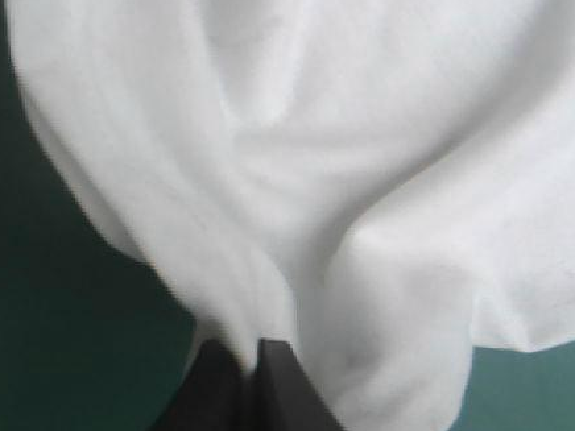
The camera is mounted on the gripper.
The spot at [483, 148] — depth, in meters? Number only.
0.140
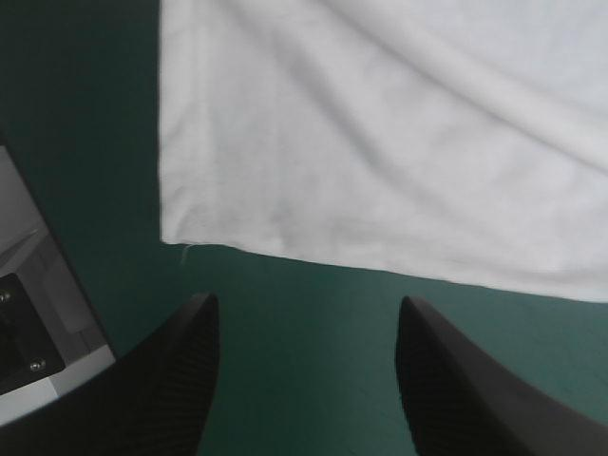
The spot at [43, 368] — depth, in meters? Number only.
0.247
